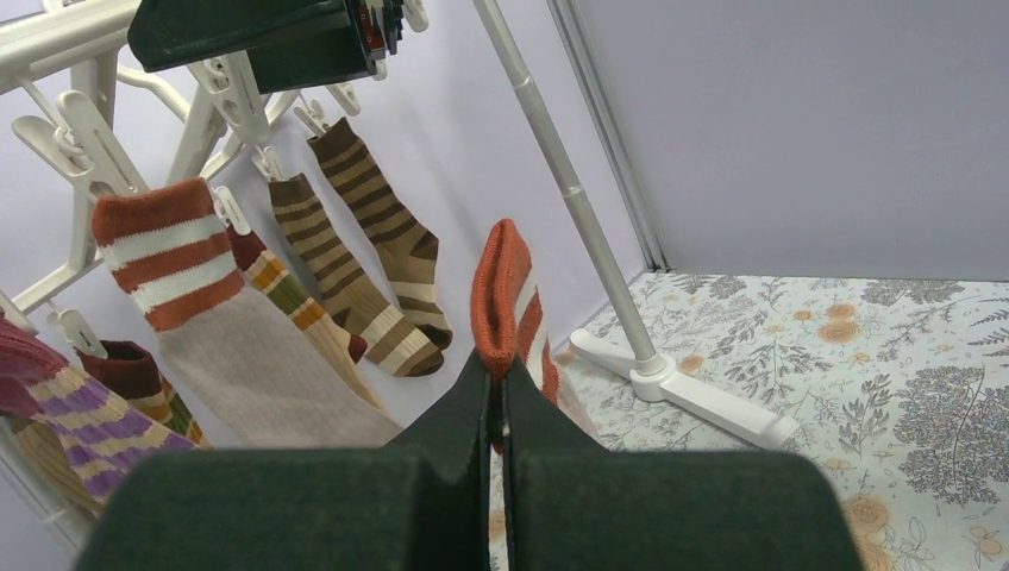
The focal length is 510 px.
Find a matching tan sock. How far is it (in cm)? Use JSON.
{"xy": [405, 240], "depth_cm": 60.9}
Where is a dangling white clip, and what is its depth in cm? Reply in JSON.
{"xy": [64, 320], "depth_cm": 41.1}
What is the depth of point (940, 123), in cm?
55.6
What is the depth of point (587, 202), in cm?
52.0
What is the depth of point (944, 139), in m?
0.562
